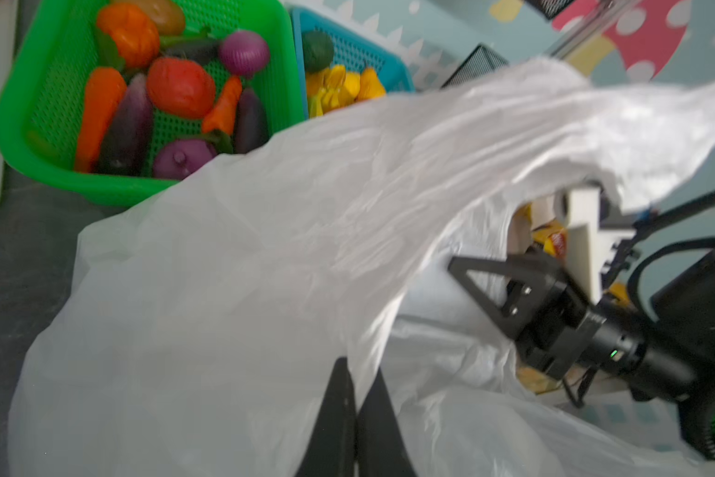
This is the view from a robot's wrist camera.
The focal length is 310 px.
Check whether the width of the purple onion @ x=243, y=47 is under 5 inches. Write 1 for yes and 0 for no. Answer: 1
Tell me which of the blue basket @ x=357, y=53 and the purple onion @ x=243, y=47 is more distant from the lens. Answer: the blue basket
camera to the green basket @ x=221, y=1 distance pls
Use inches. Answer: 19.3 inches
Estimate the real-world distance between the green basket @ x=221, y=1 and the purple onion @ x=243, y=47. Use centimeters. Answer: 10.5 centimeters
